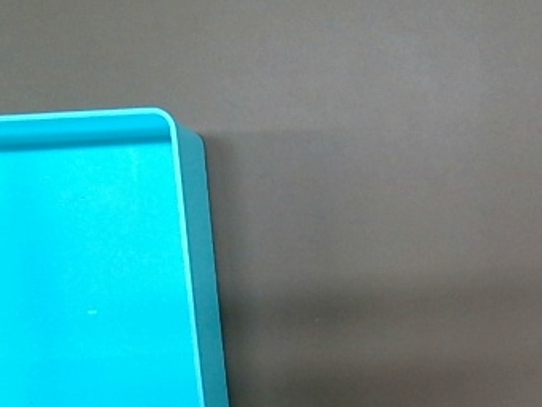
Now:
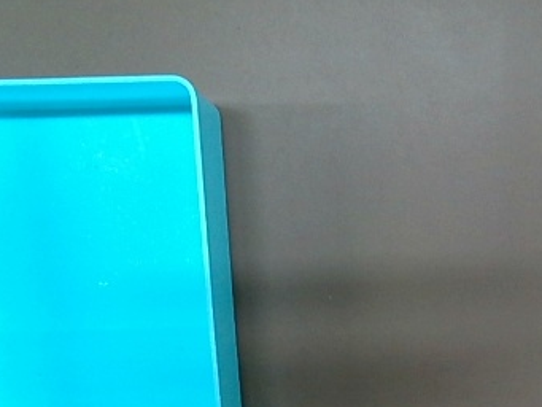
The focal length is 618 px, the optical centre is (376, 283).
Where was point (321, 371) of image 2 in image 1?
[310, 392]
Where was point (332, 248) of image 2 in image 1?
[317, 271]
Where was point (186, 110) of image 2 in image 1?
[167, 140]
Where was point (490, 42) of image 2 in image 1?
[465, 65]
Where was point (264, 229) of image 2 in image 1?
[249, 254]
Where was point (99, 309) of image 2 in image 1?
[88, 336]
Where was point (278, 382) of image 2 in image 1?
[268, 404]
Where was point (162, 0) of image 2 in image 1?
[145, 34]
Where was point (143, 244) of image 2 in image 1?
[131, 271]
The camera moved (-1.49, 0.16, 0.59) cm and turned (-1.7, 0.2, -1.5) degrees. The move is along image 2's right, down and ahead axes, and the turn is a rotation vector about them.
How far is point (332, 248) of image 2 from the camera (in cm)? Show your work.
Match in image 1: (317, 271)
Lens distortion: small
Corrected for the turn = (317, 271) rotated by (1.7, -0.2, 1.5) degrees = (315, 251)
Disparity in x = 315 - 332 = -17 px
Pixels from centre = 315 - 376 = -61 px
Depth = (focal length * move right - pixels from centre * move ahead) / disparity = (618 * (-1.49) - (-61) * 0.59) / (-17) = (-920.82 - (-35.99)) / (-17) = -884.83 / (-17) = 52.0 cm
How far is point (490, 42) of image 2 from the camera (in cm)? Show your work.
Match in image 1: (465, 65)
Lens distortion: small
Corrected for the turn = (465, 65) rotated by (1.7, -0.2, 1.5) degrees = (470, 47)
Disparity in x = 470 - 490 = -20 px
Pixels from centre = 470 - 376 = 94 px
Depth = (focal length * move right - pixels from centre * move ahead) / disparity = (618 * (-1.49) - 94 * 0.59) / (-20) = (-920.82 - 55.46) / (-20) = -976.28 / (-20) = 48.8 cm
